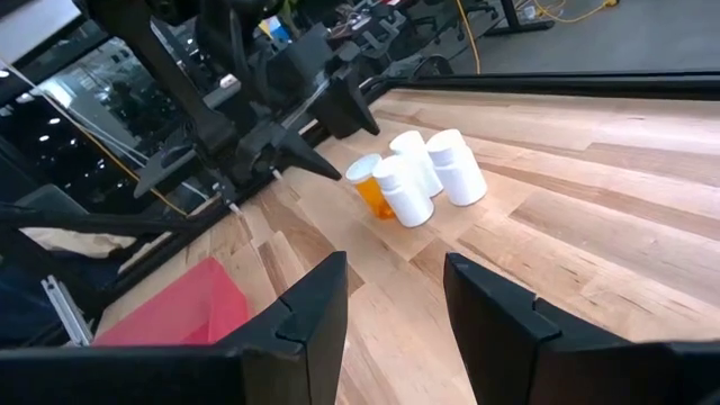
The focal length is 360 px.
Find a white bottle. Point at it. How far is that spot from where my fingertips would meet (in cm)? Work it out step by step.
Where the fingertips would meet: pixel (400, 263), depth: about 10.9 cm
White bottle: pixel (406, 197), depth: about 37.0 cm
Forward = object depth - fingertip depth = 37.0 - 10.9 = 26.1 cm
Right of the fingertips: about 3.1 cm
Down from the fingertips: about -2.3 cm
Total distance = sqrt(forward^2 + right^2 + down^2) = sqrt(26.1^2 + 3.1^2 + (-2.3)^2) = 26.4 cm
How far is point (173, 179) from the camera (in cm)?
118.3
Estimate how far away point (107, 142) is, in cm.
315.8
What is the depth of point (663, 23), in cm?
205.9
